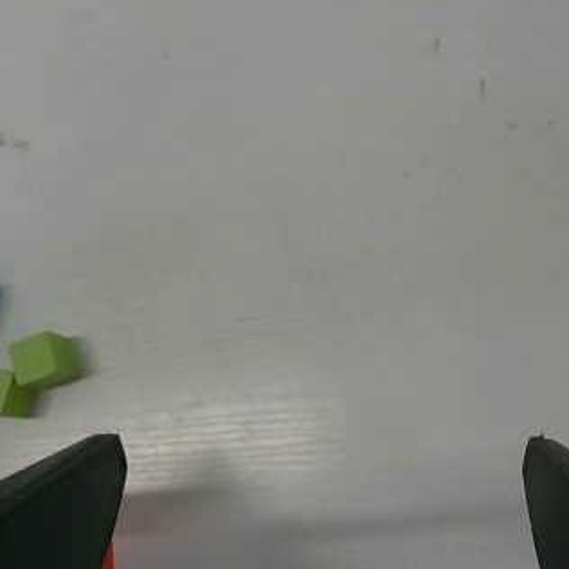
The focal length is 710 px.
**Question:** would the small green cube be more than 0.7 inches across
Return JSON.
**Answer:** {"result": true}

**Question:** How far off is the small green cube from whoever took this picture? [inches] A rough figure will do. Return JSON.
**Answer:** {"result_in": 15}

